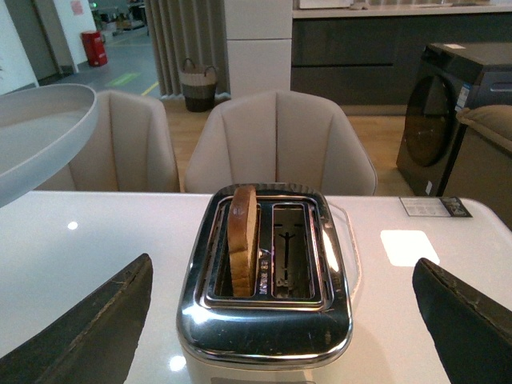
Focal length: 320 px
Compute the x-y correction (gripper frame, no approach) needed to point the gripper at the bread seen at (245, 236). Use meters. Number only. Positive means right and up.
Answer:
[-0.018, -0.110]
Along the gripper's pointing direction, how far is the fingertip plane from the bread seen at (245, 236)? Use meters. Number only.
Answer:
0.160
